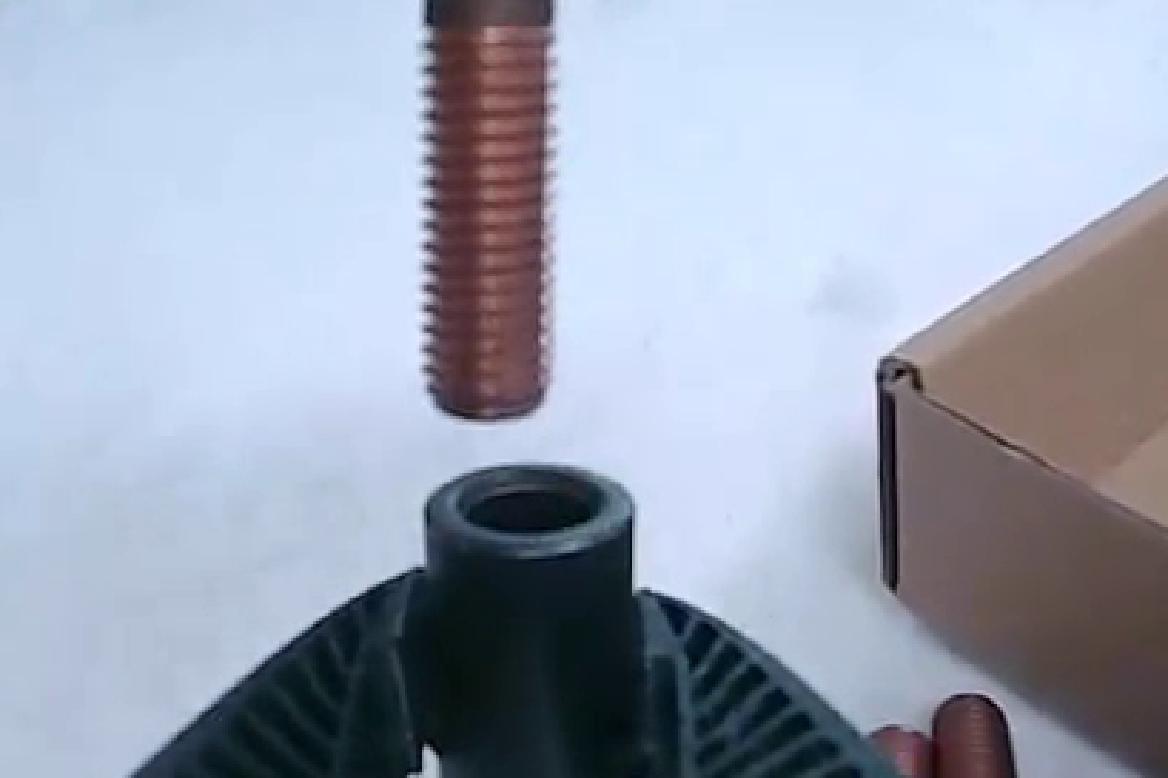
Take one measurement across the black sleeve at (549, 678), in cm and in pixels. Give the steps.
Real span ≈ 2.3 cm
Edges: (408, 678), (642, 678)
Span in the image = 642 - 408 = 234 px
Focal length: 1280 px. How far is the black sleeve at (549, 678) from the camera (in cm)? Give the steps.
Depth = focal length * real span / span in the image = 1280 * 2.3 / 234 = 12.6 cm
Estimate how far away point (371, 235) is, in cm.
35.9
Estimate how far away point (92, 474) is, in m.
0.280
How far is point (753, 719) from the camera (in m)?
0.110
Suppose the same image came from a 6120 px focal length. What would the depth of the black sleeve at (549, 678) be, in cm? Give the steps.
Depth = focal length * real span / span in the image = 6120 * 2.3 / 234 = 60.2 cm
